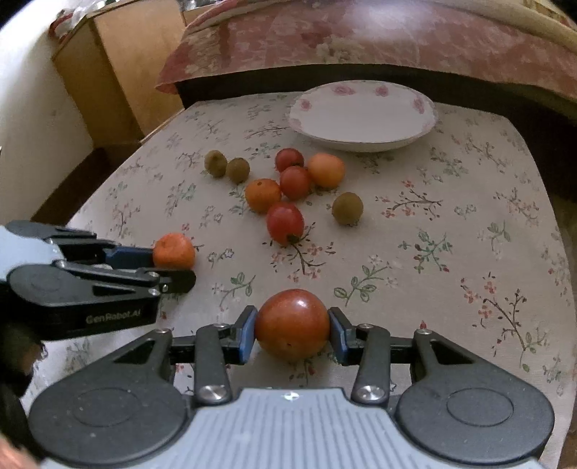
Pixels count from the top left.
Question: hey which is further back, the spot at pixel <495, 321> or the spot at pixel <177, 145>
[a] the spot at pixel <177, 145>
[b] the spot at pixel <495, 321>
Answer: a

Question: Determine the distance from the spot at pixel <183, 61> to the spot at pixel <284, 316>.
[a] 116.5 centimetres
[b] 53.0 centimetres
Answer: b

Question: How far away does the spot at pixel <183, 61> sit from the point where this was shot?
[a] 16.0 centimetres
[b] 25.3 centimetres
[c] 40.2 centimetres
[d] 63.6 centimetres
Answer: c

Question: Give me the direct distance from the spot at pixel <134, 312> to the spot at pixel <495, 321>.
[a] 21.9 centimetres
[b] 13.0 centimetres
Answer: a

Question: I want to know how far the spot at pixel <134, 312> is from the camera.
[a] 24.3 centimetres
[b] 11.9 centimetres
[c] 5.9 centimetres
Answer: b

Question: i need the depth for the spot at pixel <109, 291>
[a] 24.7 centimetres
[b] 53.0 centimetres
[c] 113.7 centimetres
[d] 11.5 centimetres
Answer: d

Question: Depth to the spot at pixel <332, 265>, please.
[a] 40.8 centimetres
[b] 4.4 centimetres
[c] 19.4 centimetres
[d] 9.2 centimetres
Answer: c

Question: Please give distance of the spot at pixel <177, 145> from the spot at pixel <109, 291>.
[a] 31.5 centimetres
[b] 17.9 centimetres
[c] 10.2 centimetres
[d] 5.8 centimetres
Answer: a

